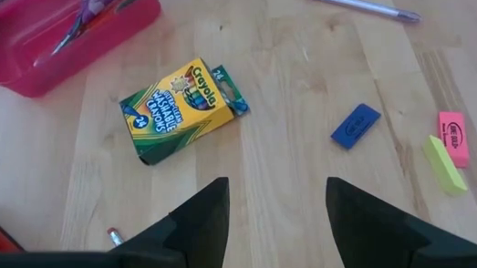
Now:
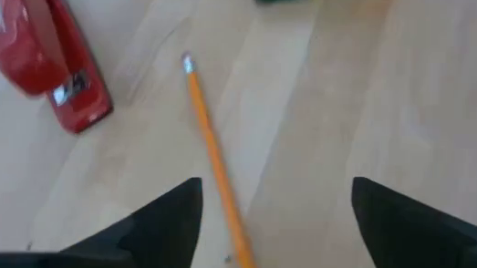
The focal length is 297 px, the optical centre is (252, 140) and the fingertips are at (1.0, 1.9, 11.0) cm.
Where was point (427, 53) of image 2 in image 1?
[274, 158]
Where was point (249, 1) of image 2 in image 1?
[144, 165]
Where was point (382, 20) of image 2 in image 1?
[239, 144]
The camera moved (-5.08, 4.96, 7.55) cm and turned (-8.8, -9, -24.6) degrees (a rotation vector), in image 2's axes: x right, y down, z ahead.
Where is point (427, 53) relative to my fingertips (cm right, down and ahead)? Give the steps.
Match in image 1: (274, 158)
Lens distortion: small
Corrected for the turn = (274, 158) rotated by (8.8, 9, 24.6) degrees = (320, 131)
Disparity in x = 320 - 427 = -107 px
Pixels from centre = 320 - 252 = 68 px
Depth = (focal length * move right - pixels from centre * move ahead) / disparity = (297 * (-5.08) - 68 * 7.55) / (-107) = (-1508.76 - 513.4) / (-107) = -2022.16 / (-107) = 18.9 cm
Right of the camera: about 11.3 cm
Down from the camera: about -5.6 cm
From the fingertips = (right, down, depth) - fingertips = (11.3, -5.6, 18.9) - (1.0, 1.9, 11.0) = (10.3, -7.5, 7.9) cm
Would the fingertips close on that exact spot? no
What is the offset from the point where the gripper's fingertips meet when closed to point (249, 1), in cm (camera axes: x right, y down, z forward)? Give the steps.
Match in image 1: (144, 165)
Lens distortion: small
Corrected for the turn = (144, 165) rotated by (8.8, 9, 24.6) degrees = (201, 84)
Disparity in y = 84 - 1 = 83 px
Pixels from centre = 84 - 140 = -56 px
Depth = (focal length * move down - pixels from centre * move ahead) / disparity = (297 * 4.96 - (-56) * 7.55) / 83 = (1473.12 - (-422.8)) / 83 = 1895.92 / 83 = 22.8 cm
Right of the camera = (x - centre x) * depth / focal length = (249 - 252) * 22.8 / 297 = -0.2 cm
Down from the camera = (y - centre y) * depth / focal length = (1 - 140) * 22.8 / 297 = -10.7 cm
From the fingertips = (right, down, depth) - fingertips = (-0.2, -10.7, 22.8) - (1.0, 1.9, 11.0) = (-1.2, -12.6, 11.8) cm
Would the fingertips close on that exact spot? no
